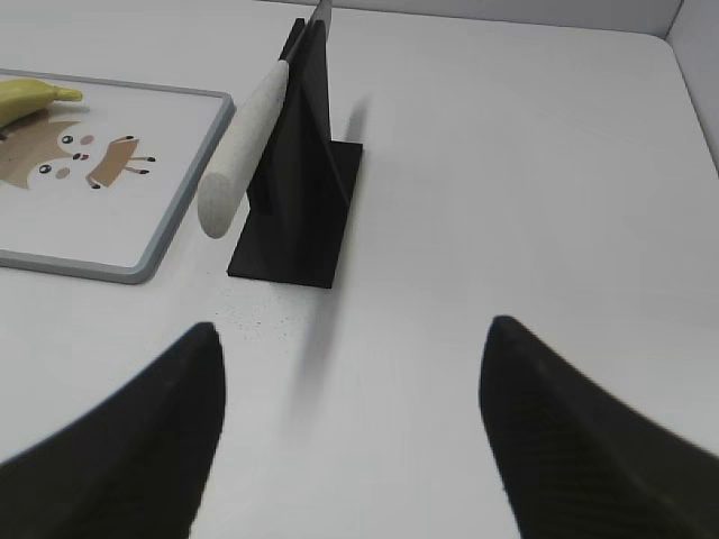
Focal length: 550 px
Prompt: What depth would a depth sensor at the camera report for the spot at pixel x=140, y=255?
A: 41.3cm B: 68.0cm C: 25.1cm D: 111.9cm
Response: A

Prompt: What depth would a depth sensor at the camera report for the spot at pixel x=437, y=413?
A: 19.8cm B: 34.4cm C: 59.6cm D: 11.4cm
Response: B

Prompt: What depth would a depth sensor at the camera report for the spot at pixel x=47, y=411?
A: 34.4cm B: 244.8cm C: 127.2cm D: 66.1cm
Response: A

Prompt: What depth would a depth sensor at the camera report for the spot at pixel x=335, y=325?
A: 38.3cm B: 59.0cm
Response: A

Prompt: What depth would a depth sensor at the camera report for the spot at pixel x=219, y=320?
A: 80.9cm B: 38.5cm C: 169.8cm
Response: B

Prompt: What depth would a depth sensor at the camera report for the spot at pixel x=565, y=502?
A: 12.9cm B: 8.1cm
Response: B

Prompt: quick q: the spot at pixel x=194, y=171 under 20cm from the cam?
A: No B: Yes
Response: A

